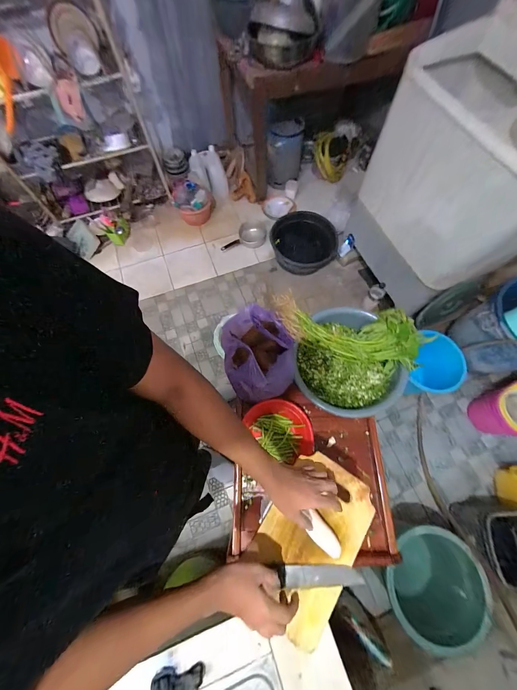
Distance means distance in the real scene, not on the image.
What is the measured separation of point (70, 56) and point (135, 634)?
6.897ft

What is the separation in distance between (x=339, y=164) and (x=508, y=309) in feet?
4.751

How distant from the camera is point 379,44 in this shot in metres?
1.221

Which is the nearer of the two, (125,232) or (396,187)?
(396,187)

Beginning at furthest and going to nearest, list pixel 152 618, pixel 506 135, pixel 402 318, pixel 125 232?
1. pixel 125 232
2. pixel 506 135
3. pixel 402 318
4. pixel 152 618

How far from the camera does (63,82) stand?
112.6cm

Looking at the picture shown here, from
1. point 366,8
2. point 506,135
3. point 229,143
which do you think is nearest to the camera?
point 506,135

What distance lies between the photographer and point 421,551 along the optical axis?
3.311 feet

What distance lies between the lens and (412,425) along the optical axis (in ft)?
4.602

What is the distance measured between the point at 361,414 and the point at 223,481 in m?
0.886

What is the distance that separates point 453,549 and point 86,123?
100.11 inches

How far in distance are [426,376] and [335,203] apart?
4.104ft

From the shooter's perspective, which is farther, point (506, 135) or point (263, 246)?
point (263, 246)

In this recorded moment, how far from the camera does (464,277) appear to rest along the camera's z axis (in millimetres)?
1105

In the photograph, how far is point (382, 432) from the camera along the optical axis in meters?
1.300

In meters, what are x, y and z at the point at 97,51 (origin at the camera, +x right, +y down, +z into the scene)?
(-0.756, -1.380, 1.172)

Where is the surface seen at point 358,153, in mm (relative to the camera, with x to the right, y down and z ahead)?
(761, -1454, 1899)

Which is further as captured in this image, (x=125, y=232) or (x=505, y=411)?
(x=125, y=232)

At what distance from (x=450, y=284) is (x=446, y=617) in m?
1.259

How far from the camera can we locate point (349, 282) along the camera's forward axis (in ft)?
5.329

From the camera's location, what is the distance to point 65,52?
1.176 m

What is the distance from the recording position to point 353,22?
1172 mm

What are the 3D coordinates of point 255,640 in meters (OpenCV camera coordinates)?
(-0.006, 0.632, 0.533)
